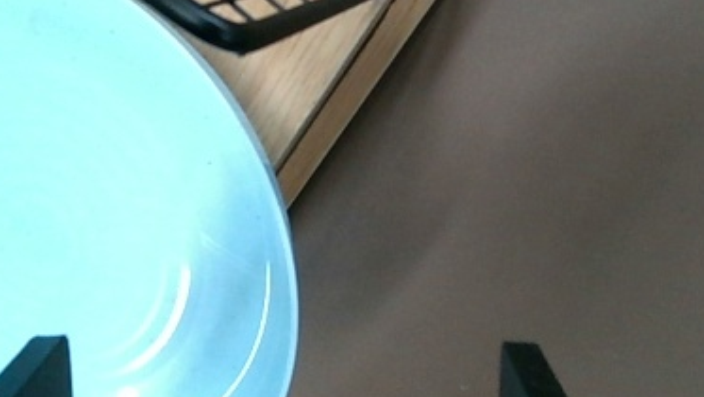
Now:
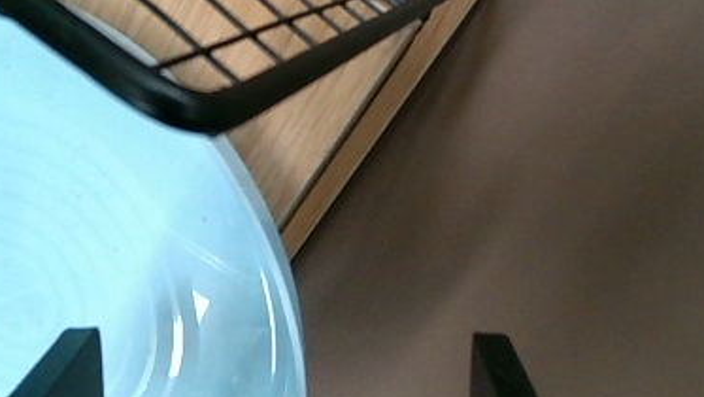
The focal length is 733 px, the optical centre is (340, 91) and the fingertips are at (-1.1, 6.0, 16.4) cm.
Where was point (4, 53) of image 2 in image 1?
[34, 21]
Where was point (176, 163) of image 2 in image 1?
[185, 115]
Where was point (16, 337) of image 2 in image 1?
[39, 272]
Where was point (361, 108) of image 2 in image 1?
[343, 68]
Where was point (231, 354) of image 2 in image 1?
[231, 284]
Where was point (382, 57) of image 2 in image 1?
[361, 23]
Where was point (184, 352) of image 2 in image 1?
[190, 281]
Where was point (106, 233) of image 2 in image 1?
[122, 175]
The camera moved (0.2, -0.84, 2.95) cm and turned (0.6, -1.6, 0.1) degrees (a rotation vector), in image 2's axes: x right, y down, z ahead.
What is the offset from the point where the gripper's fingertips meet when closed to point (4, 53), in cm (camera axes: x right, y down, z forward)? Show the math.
Same point in image 1: (34, 21)
Lens distortion: small
Without the rotation = (34, 21) rotated by (-0.6, 1.6, -0.1) degrees = (58, 30)
Parallax in x = 58 - 4 = 54 px
Pixels from centre = 58 - 340 = -282 px
Depth = (focal length · move right - pixels from centre · move ahead) / parallax = (733 · 0.2 - (-282) · 2.95) / 54 = (146.6 - (-831.9)) / 54 = 978.5 / 54 = 18.1 cm
Right of the camera = (x - centre x) · depth / focal length = (4 - 340) · 18.1 / 733 = -8.3 cm
Down from the camera = (y - centre y) · depth / focal length = (53 - 91) · 18.1 / 733 = -0.9 cm
From the fingertips = (right, down, depth) - fingertips = (-8.3, -0.9, 18.1) - (-1.1, 6.0, 16.4) = (-7.2, -6.9, 1.7) cm
Would closing now pinch that exact spot? no
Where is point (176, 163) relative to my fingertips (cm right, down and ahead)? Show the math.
Same point in image 1: (185, 115)
Lens distortion: small
Without the rotation = (185, 115) rotated by (-0.6, 1.6, -0.1) degrees = (206, 123)
Parallax in y = 123 - 163 = -40 px
Pixels from centre = 123 - 91 = 32 px
Depth = (focal length · move down - pixels from centre · move ahead) / parallax = (733 · (-0.84) - 32 · 2.95) / (-40) = (-615.72 - 94.4) / (-40) = -710.12 / (-40) = 17.8 cm
Right of the camera = (x - centre x) · depth / focal length = (176 - 340) · 17.8 / 733 = -4.0 cm
Down from the camera = (y - centre y) · depth / focal length = (163 - 91) · 17.8 / 733 = 1.7 cm
From the fingertips = (right, down, depth) - fingertips = (-4.0, 1.7, 17.8) - (-1.1, 6.0, 16.4) = (-2.9, -4.3, 1.4) cm
Would closing now pinch that exact spot? no
